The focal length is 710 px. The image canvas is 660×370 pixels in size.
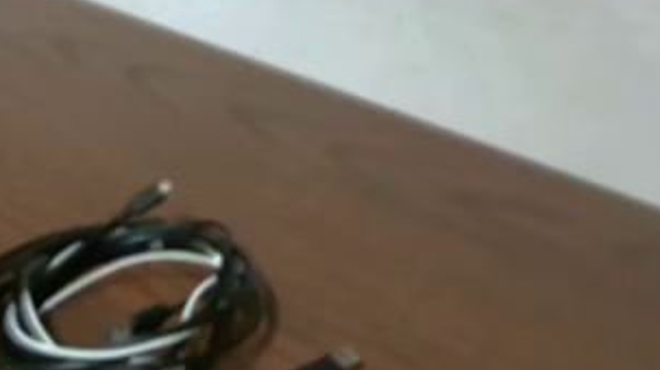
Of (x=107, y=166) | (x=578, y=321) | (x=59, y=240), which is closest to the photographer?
(x=59, y=240)

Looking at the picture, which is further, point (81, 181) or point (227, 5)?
point (227, 5)

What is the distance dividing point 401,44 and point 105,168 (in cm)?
28.1

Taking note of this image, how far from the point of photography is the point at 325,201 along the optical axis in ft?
1.681

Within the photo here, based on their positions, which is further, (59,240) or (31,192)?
(31,192)

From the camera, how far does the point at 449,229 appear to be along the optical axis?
50.5 cm

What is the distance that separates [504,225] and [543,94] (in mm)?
141

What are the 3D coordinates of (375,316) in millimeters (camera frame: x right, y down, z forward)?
(28, 78, 414)

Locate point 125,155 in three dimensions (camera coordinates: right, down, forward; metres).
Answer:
(-0.146, -0.020, 0.525)

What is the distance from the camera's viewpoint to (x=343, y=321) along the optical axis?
1.333 feet

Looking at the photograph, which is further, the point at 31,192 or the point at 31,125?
the point at 31,125

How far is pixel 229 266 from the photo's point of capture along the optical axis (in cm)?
38.6

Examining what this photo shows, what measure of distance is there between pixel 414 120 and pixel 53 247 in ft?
1.164

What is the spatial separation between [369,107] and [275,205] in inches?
7.83

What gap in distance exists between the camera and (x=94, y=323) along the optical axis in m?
0.379

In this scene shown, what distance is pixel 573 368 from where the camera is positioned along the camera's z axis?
0.397m

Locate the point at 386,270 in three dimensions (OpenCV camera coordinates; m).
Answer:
(0.037, 0.056, 0.453)

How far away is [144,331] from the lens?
34.6cm

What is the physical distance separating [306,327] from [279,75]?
0.350 metres

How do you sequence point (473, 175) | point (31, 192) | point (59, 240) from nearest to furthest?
point (59, 240) < point (31, 192) < point (473, 175)

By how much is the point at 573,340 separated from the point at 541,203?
16.1 cm

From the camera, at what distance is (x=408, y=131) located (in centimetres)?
63.3

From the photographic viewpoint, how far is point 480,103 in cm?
62.5
